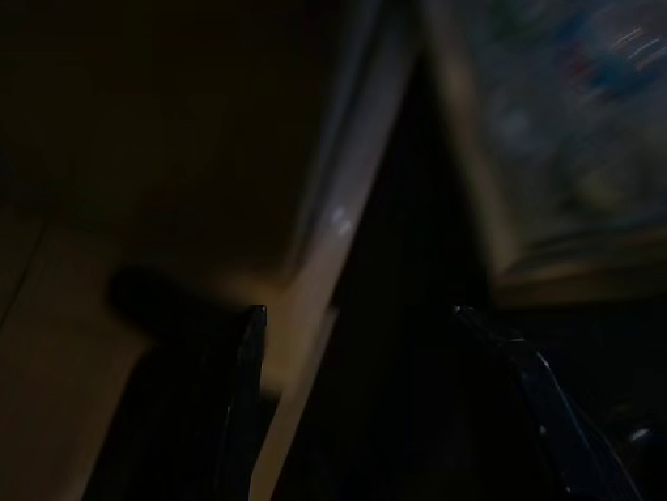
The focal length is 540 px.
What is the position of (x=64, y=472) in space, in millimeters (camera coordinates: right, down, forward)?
(-271, 224, 535)

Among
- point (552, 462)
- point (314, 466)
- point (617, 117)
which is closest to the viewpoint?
point (552, 462)

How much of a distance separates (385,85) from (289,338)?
319 millimetres

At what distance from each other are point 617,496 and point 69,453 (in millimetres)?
586

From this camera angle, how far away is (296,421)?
1.832 ft

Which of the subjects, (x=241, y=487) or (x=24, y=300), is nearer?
(x=241, y=487)

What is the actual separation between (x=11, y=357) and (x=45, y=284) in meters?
0.08

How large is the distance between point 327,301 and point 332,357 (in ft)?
0.20

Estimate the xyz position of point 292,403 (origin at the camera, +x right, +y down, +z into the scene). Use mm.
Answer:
(-43, 160, 563)

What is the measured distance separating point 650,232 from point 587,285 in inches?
3.03

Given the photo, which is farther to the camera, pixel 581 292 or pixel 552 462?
pixel 581 292

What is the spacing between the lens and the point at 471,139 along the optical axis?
50.6 centimetres

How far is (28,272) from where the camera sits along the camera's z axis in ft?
1.87

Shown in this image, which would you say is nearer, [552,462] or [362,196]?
[552,462]

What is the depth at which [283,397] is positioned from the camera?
564 millimetres

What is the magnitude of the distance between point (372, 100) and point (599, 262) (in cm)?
36.3

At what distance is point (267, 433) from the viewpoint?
55.4 centimetres

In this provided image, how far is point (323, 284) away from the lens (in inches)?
23.33

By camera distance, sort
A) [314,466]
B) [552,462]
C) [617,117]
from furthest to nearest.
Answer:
1. [314,466]
2. [617,117]
3. [552,462]

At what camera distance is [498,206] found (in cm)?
47.5

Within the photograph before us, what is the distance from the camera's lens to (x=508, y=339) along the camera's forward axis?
9.1 cm

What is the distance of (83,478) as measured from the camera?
1.755ft

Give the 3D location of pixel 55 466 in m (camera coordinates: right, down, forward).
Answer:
(-0.280, 0.218, 0.535)
